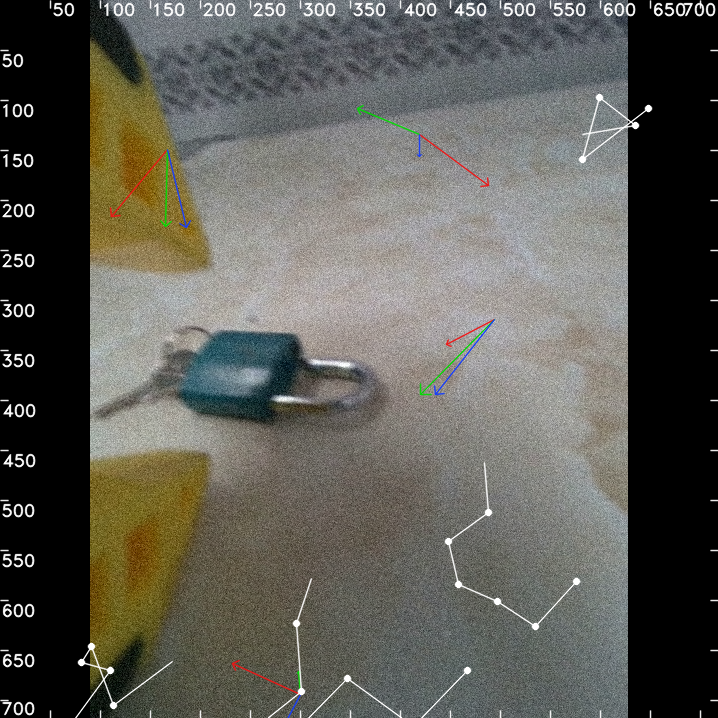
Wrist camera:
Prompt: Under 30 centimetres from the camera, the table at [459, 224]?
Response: Yes.

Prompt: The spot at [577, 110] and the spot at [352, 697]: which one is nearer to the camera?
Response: The spot at [352, 697].

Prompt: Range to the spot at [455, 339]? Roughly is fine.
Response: ~12 centimetres.

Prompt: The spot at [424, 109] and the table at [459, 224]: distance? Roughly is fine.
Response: ~42 centimetres.

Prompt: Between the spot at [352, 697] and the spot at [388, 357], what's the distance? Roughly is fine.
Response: ~8 centimetres.

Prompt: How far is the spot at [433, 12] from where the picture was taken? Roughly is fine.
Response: ~48 centimetres.

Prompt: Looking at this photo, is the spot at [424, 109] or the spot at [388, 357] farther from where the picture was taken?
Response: The spot at [424, 109].

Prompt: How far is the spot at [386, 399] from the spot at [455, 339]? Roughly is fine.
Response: ~3 centimetres.

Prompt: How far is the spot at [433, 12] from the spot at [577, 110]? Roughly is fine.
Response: ~24 centimetres.

